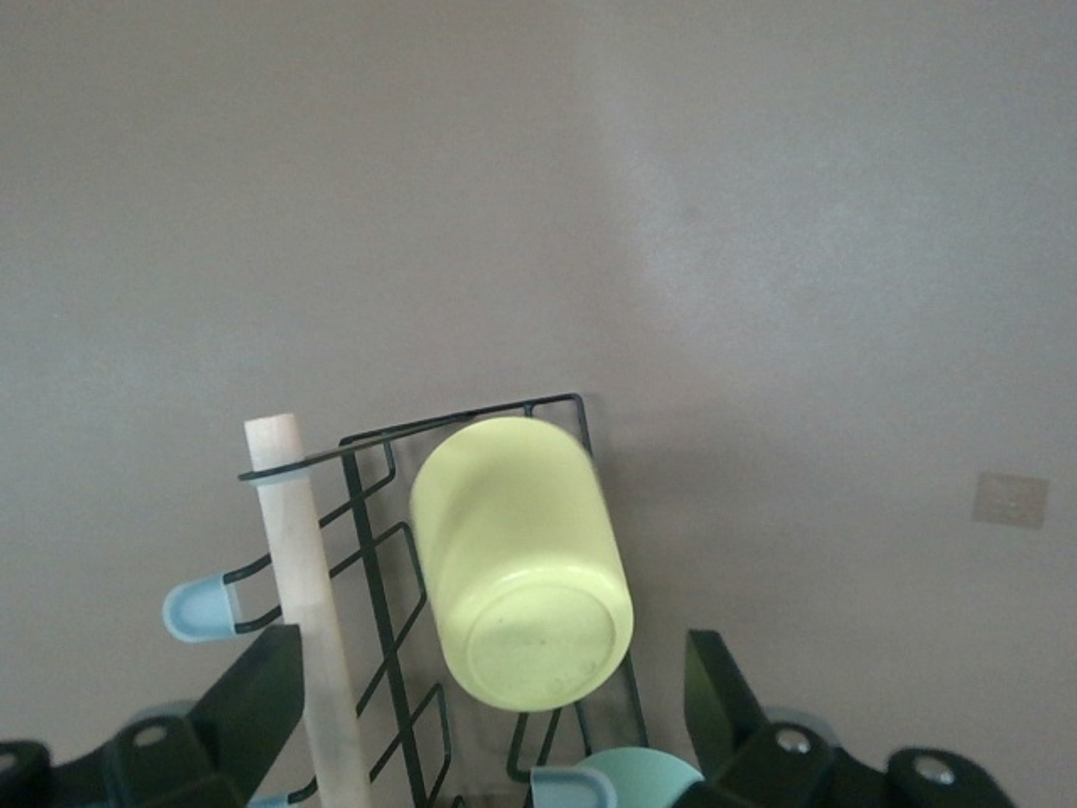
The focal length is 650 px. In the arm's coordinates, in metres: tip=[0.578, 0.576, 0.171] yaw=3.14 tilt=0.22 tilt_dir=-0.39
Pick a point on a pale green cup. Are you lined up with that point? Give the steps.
Pale green cup: pixel (655, 780)
Where the gripper would land: (513, 623)
Error right in the picture ≈ 0.036 m
Error up in the picture ≈ -0.082 m
Picture right, in the arm's axes = (cos(yaw), sin(yaw)) = (cos(3.14), sin(3.14)) = (-1.000, 0.002)
Picture up, in the arm's axes = (-sin(yaw), cos(yaw)) = (-0.002, -1.000)
Move = error right × picture right + error up × picture up = 0.036 × (-1.000, 0.002) + (-0.082) × (-0.002, -1.000) = (-0.036, 0.082) m
New position = tip + move = (0.578, 0.576) + (-0.036, 0.082) = (0.542, 0.658) m
Distance to move = √((-0.036)² + 0.082²) = 0.090 m
Lined up (within 0.02 m)? 0.090 ≥ 0.02, so no
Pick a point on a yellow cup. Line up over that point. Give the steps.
Yellow cup: pixel (524, 564)
Where the gripper would land: (513, 623)
Error right in the picture ≈ 0.004 m
Error up in the picture ≈ 0.017 m
Picture right, in the arm's axes = (cos(yaw), sin(yaw)) = (cos(3.14), sin(3.14)) = (-1.000, 0.002)
Picture up, in the arm's axes = (-sin(yaw), cos(yaw)) = (-0.002, -1.000)
Move = error right × picture right + error up × picture up = 0.004 × (-1.000, 0.002) + 0.017 × (-0.002, -1.000) = (-0.004, -0.017) m
New position = tip + move = (0.578, 0.576) + (-0.004, -0.017) = (0.574, 0.559) m
Distance to move = √((-0.004)² + (-0.017)²) = 0.017 m
Lined up already (within 0.02 m)? 0.017 < 0.02, so yes
